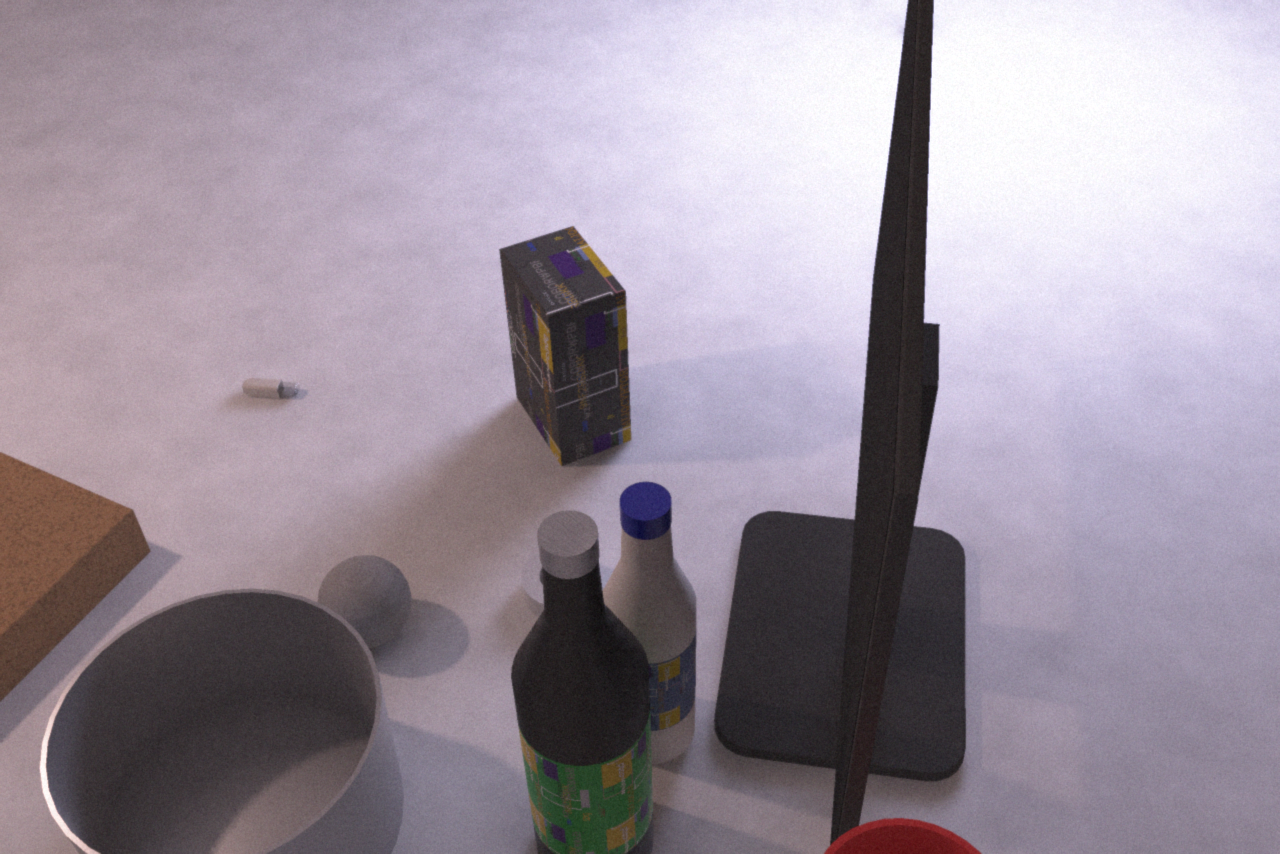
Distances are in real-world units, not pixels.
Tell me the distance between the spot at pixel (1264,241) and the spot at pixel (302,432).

Somewhere around 0.924 m.

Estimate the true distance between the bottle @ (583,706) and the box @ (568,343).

I get 0.379 m.

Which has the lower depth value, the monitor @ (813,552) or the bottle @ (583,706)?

The bottle, it seems.

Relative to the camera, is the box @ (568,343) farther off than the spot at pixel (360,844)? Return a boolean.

true

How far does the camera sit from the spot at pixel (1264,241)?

I'd say 1.307 m.

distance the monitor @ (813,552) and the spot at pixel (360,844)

Estimated: 0.400 m.

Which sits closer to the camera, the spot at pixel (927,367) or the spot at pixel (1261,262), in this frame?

The spot at pixel (927,367) is closest.

